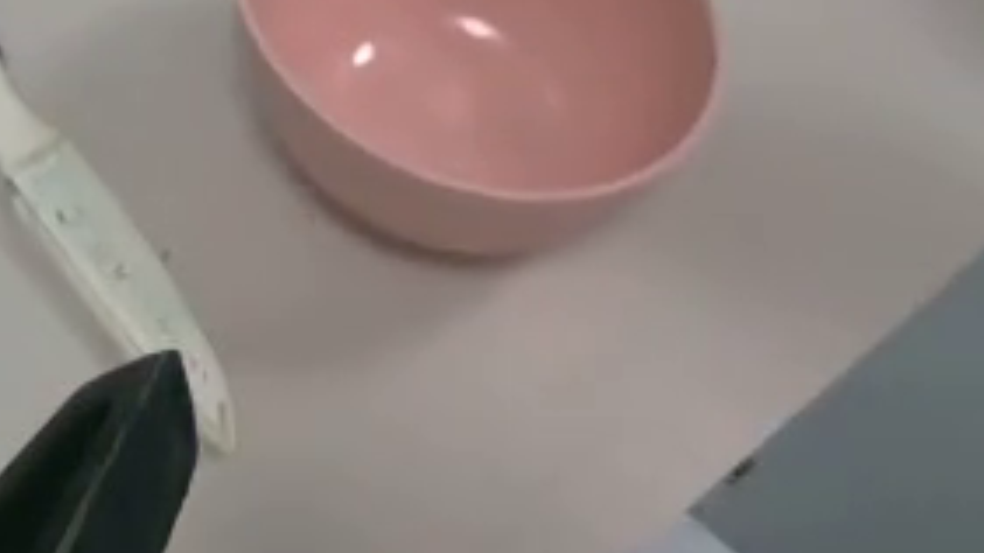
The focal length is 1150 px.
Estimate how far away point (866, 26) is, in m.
0.507
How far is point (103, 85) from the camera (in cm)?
36.9
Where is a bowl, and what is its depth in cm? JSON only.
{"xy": [481, 33], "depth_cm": 39.8}
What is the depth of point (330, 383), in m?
0.341
